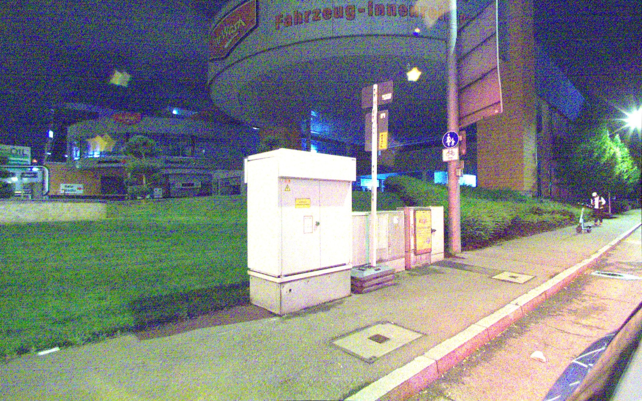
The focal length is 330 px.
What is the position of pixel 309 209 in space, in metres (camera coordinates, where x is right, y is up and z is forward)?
(-0.09, -0.15, 4.20)

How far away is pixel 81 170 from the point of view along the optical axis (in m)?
54.7

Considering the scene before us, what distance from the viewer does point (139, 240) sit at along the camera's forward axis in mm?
5904

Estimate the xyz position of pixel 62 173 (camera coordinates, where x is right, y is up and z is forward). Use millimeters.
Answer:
(-40646, 3475, 53016)

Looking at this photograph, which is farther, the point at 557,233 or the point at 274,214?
the point at 557,233

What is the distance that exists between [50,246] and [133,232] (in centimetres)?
134

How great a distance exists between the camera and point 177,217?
849cm

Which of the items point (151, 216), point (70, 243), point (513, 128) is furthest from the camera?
point (513, 128)

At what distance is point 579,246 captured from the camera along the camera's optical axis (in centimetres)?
934

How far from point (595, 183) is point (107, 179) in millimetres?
66283

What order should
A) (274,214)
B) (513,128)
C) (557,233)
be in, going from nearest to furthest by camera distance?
(274,214) → (557,233) → (513,128)

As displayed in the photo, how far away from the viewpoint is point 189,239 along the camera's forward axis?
6518 mm

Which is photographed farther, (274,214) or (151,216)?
(151,216)

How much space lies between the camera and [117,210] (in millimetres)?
10268

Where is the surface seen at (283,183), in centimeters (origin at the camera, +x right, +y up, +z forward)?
(-40, 14, 393)

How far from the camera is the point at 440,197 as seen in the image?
37.5ft

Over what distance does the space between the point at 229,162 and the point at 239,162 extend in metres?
1.91

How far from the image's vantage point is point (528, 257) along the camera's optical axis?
7.56 m

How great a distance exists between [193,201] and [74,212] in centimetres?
518

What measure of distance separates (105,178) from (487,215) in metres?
62.9

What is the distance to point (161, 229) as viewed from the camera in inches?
269

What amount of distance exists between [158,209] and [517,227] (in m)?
13.2

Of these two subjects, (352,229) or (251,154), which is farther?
(352,229)
